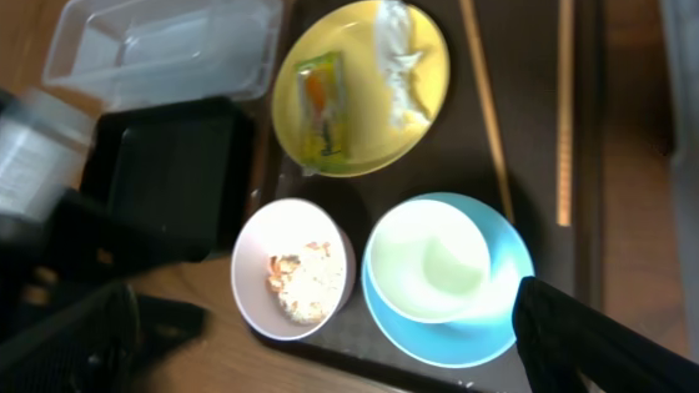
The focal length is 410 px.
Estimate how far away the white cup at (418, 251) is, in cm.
30.8
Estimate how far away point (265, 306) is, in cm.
38.2
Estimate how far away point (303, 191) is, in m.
0.41
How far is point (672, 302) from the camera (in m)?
0.26
